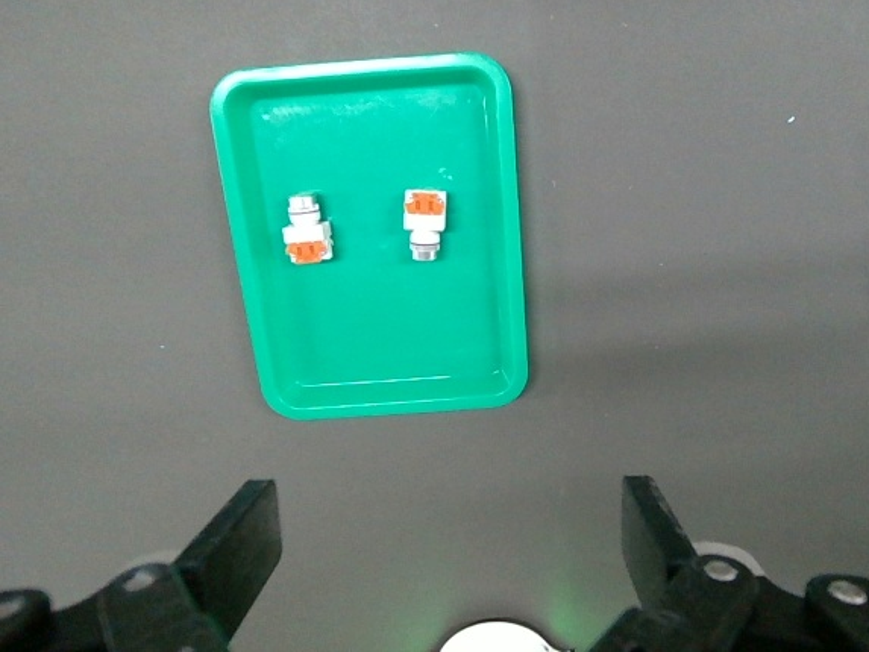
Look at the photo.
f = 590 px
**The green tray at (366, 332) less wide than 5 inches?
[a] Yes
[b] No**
b

